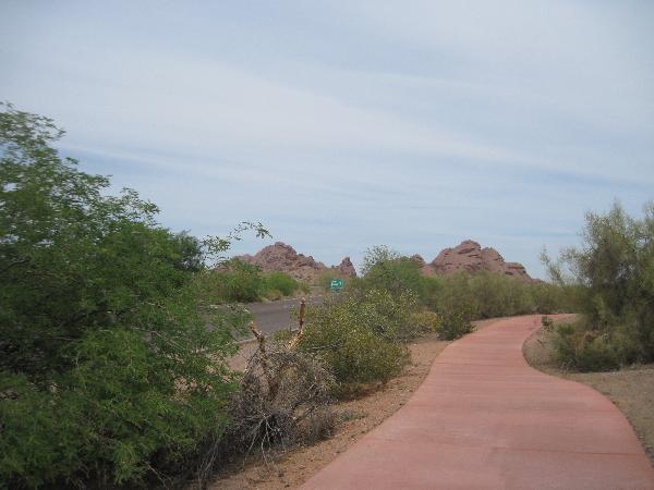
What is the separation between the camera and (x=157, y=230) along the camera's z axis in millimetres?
8016

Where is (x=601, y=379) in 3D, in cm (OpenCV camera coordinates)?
(507, 249, 1310)

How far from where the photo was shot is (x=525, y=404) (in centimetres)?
1062

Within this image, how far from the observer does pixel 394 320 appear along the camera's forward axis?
17.7 metres

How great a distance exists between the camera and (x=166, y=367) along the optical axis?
7.43 meters

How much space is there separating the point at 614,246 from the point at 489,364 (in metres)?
3.72

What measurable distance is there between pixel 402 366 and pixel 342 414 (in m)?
4.43

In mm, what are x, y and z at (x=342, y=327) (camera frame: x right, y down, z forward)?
(273, 1424, 12258)

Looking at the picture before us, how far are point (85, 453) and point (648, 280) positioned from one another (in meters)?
11.8

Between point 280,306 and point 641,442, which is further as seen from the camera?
point 280,306

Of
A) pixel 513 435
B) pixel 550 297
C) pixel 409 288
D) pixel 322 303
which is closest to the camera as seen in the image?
pixel 513 435

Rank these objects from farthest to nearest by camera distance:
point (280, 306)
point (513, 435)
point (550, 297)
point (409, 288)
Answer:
point (280, 306)
point (550, 297)
point (409, 288)
point (513, 435)

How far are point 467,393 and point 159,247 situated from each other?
6276 mm

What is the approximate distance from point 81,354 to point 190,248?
8.86ft

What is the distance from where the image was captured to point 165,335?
24.0ft

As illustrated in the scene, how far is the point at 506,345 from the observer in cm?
1959

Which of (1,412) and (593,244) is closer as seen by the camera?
(1,412)

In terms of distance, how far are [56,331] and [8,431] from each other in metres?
1.38

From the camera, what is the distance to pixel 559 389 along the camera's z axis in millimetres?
12062

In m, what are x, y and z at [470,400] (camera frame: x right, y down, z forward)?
(2.23, 2.41, 11.01)

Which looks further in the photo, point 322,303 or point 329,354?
point 322,303

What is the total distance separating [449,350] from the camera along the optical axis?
18.8 meters

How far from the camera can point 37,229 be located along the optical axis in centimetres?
666
